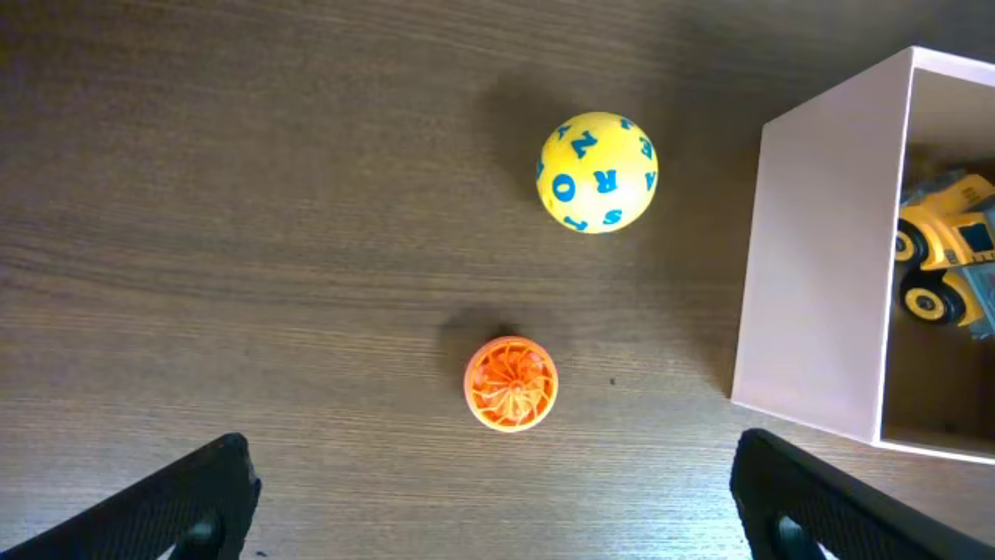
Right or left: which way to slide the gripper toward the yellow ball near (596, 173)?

right

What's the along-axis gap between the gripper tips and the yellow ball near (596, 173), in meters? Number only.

0.179

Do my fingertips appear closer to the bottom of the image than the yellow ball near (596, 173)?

yes

